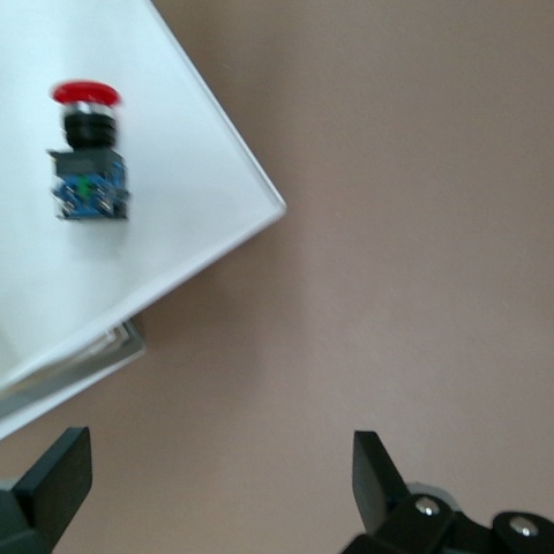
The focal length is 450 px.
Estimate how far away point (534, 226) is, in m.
0.388
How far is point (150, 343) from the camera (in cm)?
43.3
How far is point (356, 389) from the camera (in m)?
0.409
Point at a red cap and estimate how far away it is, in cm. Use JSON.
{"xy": [74, 91], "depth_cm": 25.4}
